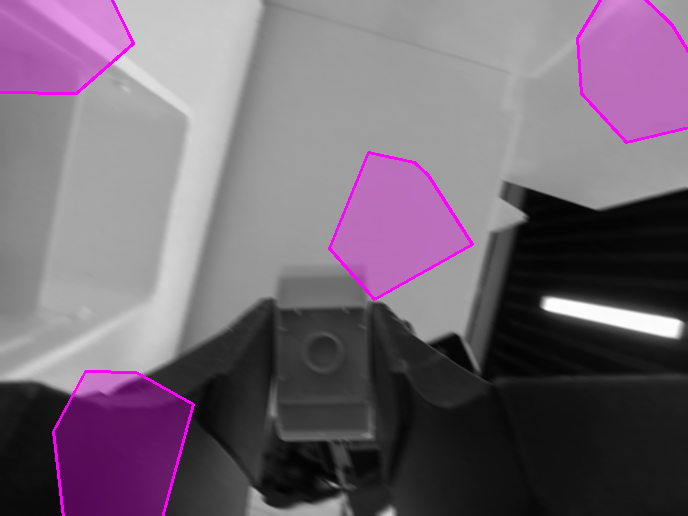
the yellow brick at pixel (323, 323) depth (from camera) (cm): 13.6
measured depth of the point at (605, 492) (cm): 2.9
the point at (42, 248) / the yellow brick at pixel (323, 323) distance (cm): 16.5
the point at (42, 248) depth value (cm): 20.9
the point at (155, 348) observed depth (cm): 63.0
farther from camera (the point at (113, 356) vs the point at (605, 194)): point at (605, 194)
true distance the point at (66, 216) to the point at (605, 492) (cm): 33.4
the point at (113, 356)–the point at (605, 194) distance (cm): 160.0
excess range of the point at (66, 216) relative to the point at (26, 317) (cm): 7.3
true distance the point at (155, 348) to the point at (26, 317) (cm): 44.8
